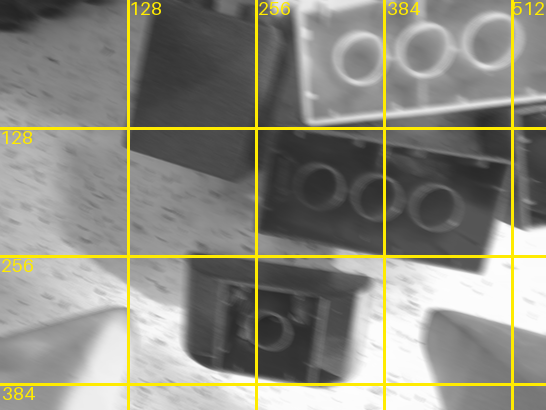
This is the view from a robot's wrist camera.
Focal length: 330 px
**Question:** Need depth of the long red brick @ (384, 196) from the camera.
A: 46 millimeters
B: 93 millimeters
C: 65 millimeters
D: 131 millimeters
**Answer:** B: 93 millimeters

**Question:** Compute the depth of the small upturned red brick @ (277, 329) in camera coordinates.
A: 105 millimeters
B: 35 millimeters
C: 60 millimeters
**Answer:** A: 105 millimeters

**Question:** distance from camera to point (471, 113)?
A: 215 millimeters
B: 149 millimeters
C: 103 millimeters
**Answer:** C: 103 millimeters

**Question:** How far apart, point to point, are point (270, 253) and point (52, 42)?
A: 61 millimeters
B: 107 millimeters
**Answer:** B: 107 millimeters

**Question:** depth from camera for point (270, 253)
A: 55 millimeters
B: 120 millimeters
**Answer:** B: 120 millimeters

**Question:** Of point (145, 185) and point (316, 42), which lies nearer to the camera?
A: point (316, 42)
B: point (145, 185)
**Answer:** A: point (316, 42)

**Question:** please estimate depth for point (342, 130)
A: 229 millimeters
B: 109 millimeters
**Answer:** B: 109 millimeters

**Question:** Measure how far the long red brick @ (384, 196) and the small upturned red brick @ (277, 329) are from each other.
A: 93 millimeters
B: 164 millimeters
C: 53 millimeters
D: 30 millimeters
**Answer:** C: 53 millimeters

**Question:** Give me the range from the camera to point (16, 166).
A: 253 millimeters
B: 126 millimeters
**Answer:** B: 126 millimeters

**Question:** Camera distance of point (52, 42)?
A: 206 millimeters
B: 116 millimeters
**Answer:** B: 116 millimeters

